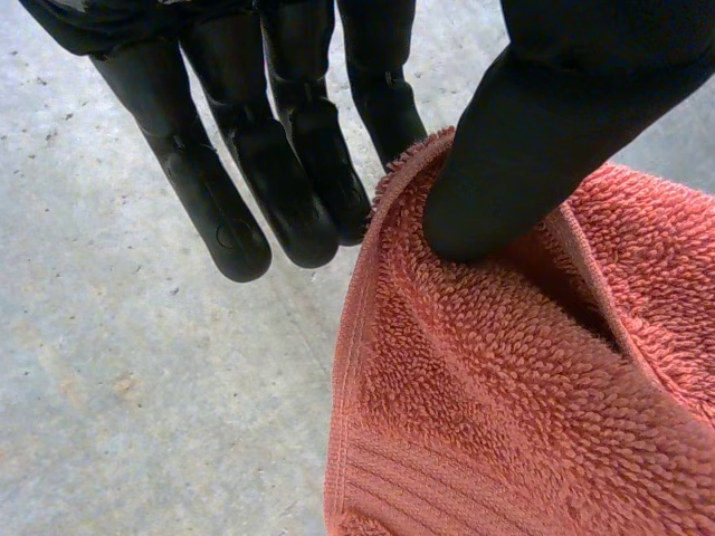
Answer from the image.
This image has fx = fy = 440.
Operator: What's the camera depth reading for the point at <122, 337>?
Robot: ~59.1 centimetres
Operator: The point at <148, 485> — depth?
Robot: ~56.0 centimetres
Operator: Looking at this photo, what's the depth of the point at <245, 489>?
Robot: ~59.5 centimetres
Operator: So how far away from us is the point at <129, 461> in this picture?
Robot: ~56.0 centimetres
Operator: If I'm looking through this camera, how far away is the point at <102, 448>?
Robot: ~55.4 centimetres
